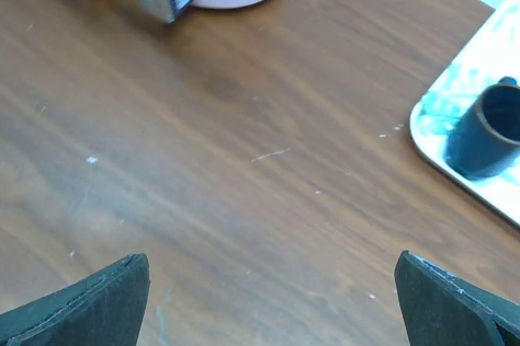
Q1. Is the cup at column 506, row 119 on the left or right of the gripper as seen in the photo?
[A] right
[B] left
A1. [A]

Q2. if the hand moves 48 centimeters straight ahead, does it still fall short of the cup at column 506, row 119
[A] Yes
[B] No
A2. [B]

